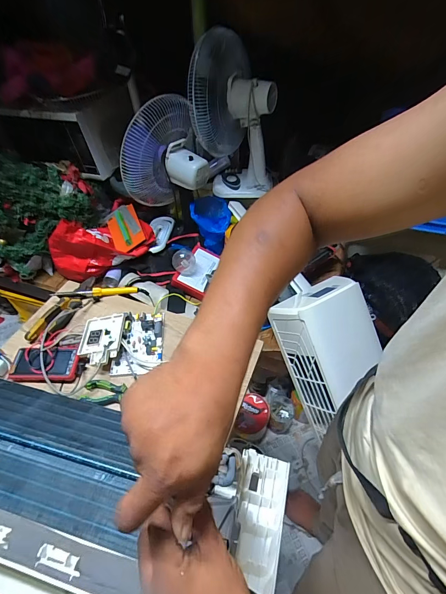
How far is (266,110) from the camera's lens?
1.168 m

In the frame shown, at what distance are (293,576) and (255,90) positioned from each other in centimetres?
165.7

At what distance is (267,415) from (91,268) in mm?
936

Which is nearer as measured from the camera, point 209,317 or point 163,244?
point 209,317

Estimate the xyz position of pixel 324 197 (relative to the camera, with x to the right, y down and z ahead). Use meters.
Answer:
(0.102, -0.099, 0.313)

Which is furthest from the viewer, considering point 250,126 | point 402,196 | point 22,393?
point 250,126

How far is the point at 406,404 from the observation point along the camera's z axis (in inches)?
12.55

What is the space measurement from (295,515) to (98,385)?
3.060 ft

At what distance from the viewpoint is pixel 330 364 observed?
37.04 inches

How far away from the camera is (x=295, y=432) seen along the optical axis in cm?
133.7

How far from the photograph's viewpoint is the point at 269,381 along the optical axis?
4.403 ft

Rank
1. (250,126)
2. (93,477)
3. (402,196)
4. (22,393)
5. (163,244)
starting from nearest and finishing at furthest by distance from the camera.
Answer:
(402,196)
(93,477)
(22,393)
(250,126)
(163,244)

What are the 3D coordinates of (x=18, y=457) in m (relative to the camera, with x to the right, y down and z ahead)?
(-0.300, 0.237, 0.461)

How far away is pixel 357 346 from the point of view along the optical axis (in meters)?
0.941

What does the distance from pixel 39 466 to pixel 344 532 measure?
50.7 centimetres

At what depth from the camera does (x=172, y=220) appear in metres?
1.568

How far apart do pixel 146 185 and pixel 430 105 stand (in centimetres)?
119.1

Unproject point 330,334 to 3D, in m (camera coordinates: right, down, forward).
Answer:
(0.319, 0.112, 0.930)

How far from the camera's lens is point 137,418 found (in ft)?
0.818

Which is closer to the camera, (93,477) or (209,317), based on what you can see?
(209,317)

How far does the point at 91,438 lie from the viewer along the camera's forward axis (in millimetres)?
497

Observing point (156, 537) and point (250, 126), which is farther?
point (250, 126)

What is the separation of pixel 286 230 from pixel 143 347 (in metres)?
0.542
